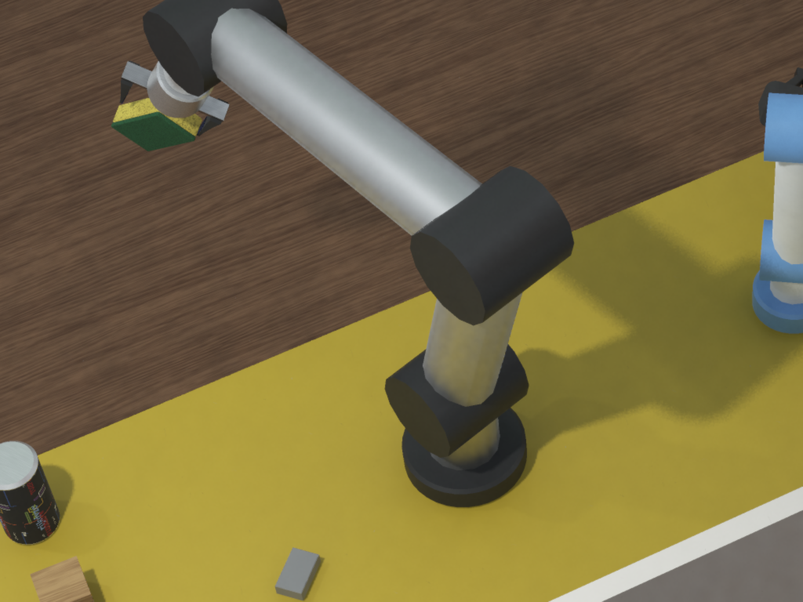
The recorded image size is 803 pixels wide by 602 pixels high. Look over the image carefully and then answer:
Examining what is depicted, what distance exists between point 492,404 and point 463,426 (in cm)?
4.2

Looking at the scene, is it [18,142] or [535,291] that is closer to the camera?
[535,291]

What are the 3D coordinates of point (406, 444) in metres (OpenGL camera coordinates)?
(0.006, -0.164, -2.543)

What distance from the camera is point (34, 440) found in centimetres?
351.5

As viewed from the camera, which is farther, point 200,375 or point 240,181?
point 240,181

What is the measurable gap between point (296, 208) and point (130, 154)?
0.33m

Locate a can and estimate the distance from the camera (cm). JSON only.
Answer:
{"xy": [25, 495], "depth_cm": 247.3}

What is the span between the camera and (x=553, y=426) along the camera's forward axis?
2.58 meters

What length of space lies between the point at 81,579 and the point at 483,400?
48.5cm

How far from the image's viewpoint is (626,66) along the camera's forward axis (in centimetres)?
389.5

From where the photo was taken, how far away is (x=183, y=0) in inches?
94.52

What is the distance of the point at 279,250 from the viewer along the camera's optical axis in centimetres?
370.9

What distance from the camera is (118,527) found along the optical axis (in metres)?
2.55

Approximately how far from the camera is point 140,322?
11.949ft

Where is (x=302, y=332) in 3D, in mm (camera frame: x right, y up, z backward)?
(-161, -51, -3597)

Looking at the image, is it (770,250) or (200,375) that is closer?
(770,250)

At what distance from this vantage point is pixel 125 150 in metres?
3.88

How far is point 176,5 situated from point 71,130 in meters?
1.57
